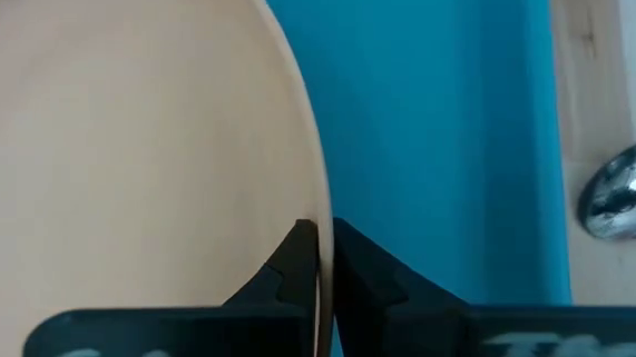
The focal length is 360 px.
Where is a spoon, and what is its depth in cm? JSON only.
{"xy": [609, 207], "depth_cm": 14.5}
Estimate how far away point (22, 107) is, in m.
0.160
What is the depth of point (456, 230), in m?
0.151
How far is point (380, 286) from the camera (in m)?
0.066
